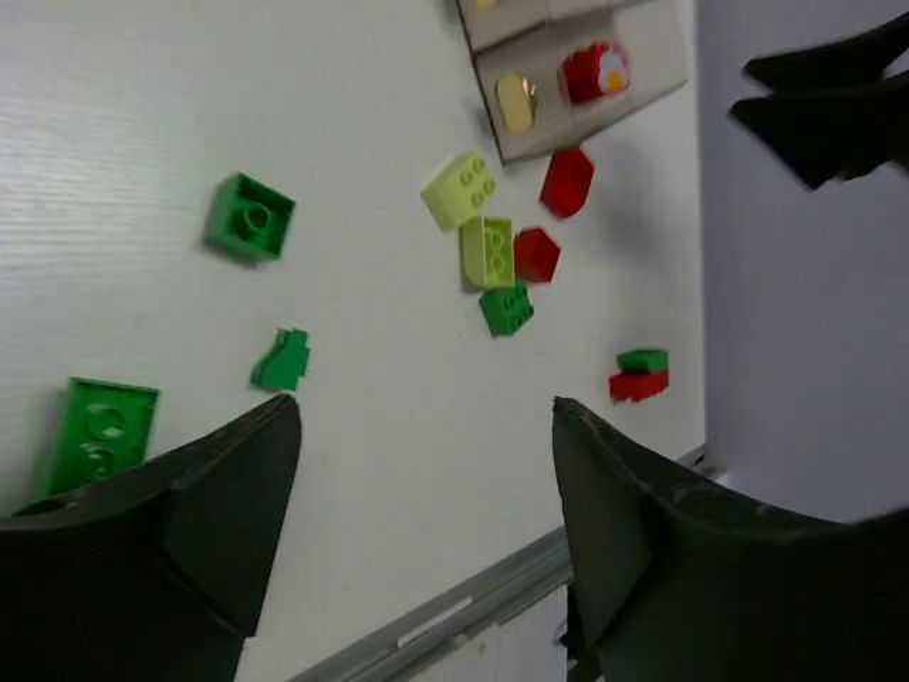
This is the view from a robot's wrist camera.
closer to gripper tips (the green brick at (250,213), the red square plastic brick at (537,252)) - The green brick
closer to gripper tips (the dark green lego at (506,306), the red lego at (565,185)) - The dark green lego
